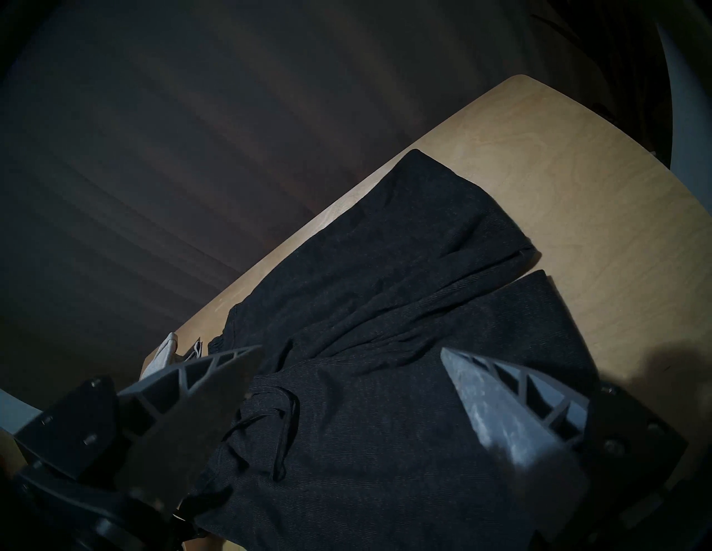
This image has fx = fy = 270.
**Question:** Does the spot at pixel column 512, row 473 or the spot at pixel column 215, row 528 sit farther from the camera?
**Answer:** The spot at pixel column 215, row 528

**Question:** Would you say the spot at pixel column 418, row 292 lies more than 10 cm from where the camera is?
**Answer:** Yep

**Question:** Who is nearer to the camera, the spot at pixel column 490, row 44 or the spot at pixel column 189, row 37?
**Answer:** The spot at pixel column 189, row 37

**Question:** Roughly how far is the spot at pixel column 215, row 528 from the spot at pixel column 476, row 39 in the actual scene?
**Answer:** 119.8 cm

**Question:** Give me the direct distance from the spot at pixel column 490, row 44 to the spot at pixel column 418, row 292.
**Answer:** 90.3 cm

